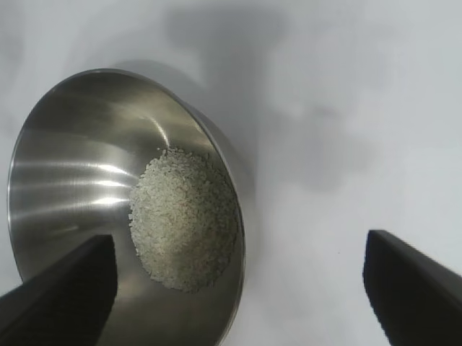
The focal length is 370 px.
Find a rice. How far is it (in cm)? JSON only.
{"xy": [182, 198], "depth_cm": 30.3}
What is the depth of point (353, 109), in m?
0.253
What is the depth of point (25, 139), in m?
0.268
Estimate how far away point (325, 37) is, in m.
0.259
